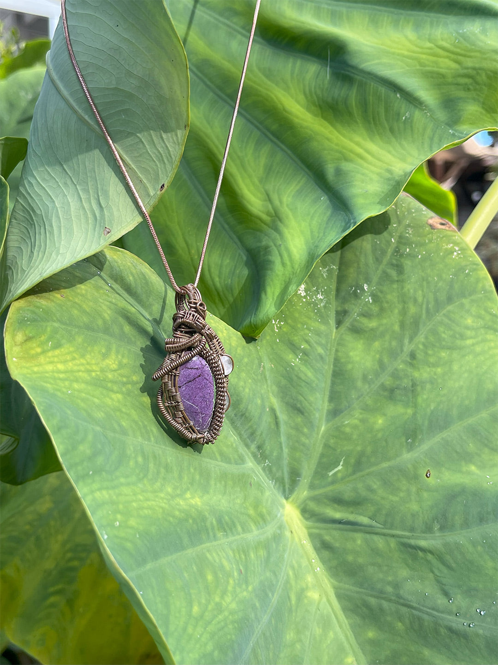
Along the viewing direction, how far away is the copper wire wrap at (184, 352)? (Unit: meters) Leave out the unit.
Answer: 0.258
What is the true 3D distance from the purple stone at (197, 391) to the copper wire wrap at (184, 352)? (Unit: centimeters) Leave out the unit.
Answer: 1.5
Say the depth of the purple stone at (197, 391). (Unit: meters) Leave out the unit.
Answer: 0.261
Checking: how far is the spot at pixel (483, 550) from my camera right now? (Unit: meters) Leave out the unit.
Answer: 0.302
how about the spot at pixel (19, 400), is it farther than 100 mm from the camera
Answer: Yes
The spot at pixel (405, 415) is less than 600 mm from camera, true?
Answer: Yes
